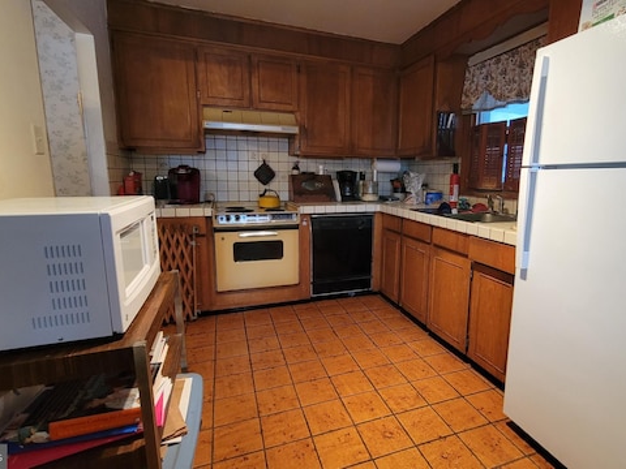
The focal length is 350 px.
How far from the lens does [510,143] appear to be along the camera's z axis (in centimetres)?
241

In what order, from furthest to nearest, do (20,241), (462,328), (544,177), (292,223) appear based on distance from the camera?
(292,223), (462,328), (544,177), (20,241)

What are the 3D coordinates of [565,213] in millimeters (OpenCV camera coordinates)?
(923, -79, 1199)

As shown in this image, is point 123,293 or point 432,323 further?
point 432,323

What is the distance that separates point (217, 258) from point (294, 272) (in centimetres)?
64

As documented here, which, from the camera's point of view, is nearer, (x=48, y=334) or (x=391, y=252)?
(x=48, y=334)

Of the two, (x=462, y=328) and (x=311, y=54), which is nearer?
(x=462, y=328)

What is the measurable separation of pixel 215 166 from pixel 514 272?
2621 mm

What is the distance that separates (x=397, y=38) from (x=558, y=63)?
2.23m

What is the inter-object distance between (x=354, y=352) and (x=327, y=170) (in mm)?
1916

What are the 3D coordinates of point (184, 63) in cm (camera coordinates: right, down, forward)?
(-98, -134, 287)

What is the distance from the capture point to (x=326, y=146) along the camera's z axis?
325cm

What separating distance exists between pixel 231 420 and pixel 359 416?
1.98 feet

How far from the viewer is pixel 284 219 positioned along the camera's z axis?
2960 mm

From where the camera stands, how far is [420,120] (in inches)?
118

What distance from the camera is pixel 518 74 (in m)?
2.25

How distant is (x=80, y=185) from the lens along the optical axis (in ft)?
7.39

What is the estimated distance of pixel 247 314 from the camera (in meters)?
2.98

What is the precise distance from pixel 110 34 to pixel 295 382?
2.75m

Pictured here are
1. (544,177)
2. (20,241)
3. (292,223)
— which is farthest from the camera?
(292,223)

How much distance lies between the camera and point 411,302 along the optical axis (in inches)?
107

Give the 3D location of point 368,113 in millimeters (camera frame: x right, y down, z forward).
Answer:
(539, -1147, 3313)

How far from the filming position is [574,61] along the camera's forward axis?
1.15 m
